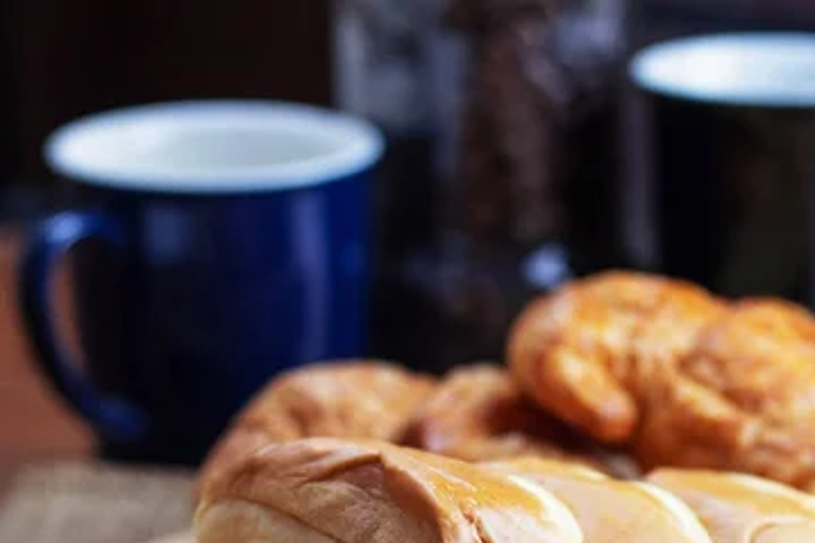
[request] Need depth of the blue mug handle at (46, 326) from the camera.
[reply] 0.868 meters
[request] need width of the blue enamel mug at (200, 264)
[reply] 0.093 meters
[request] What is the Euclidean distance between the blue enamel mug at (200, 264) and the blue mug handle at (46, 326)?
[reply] 0.043 meters
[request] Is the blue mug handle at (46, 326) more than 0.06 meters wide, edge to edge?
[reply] no
